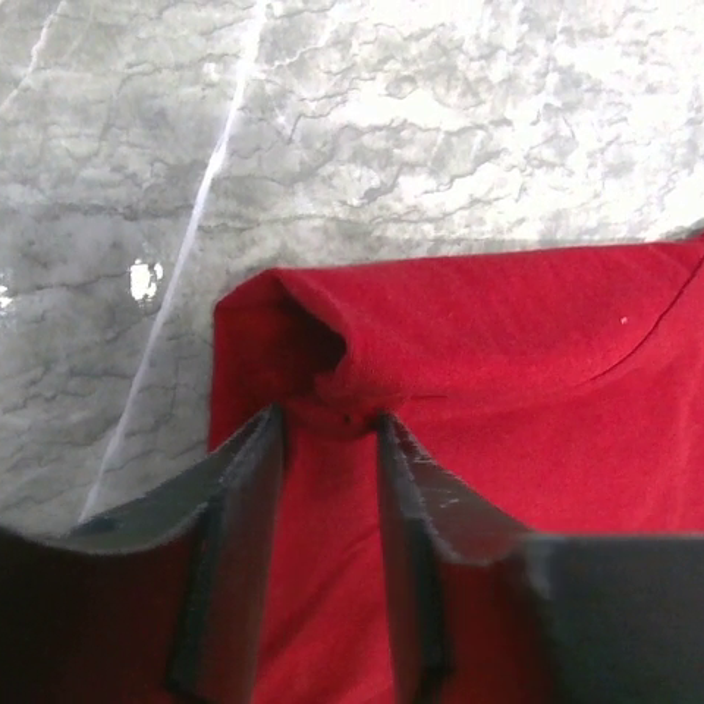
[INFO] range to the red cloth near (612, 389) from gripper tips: 12.2 cm
